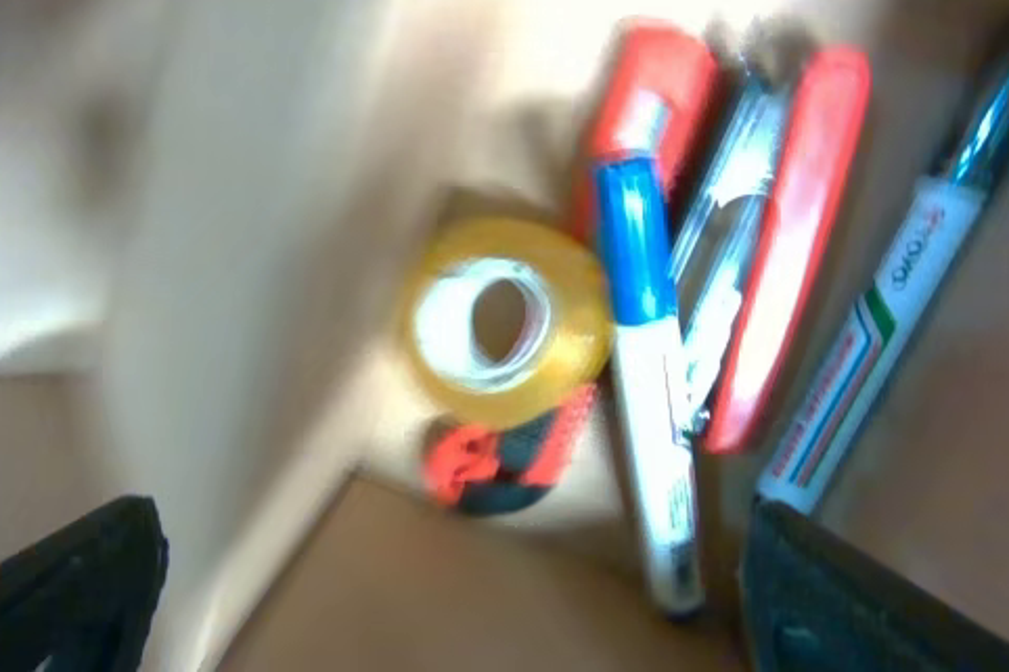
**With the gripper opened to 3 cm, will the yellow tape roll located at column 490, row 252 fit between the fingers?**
No

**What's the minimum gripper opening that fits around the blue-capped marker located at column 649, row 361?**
Something like 1.9 cm.

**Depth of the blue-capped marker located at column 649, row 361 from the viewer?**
Roughly 17.8 cm.

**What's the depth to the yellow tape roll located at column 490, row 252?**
Close to 17.7 cm.

